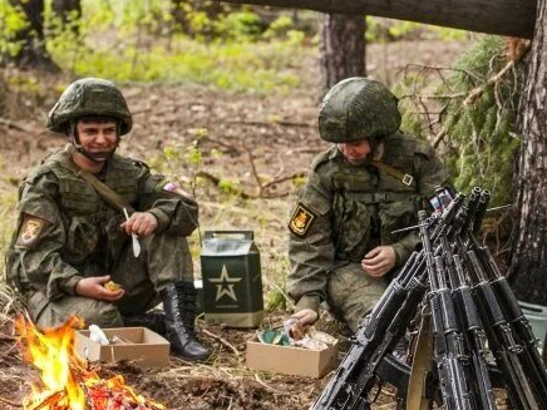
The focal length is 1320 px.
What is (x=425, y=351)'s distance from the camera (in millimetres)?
5114

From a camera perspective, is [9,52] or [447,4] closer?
[447,4]

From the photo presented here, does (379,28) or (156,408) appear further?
(379,28)

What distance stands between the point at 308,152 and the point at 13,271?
5.52 metres

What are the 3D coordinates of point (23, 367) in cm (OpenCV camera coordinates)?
(-134, 87, 713)

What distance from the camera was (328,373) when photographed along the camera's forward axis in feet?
23.9

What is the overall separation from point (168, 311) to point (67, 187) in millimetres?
915

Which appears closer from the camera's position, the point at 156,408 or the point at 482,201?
the point at 482,201

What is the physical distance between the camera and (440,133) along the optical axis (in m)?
8.59

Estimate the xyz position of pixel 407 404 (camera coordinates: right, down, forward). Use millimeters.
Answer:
(524, 783, 5137)

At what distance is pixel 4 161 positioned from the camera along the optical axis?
39.6 feet

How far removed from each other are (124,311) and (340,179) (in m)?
1.54

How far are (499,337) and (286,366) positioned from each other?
7.78ft

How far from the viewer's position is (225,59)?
59.7 ft

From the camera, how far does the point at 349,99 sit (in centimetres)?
719

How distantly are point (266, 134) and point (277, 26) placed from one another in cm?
769

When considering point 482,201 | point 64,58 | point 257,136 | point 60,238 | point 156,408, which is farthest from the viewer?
point 64,58

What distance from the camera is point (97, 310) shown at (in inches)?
295

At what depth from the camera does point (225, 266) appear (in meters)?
8.08

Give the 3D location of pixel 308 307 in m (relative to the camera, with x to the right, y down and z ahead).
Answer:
(0.19, 0.58, 7.41)

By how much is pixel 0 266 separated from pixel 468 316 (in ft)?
15.1

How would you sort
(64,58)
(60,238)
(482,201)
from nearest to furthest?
(482,201), (60,238), (64,58)

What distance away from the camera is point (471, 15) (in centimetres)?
762
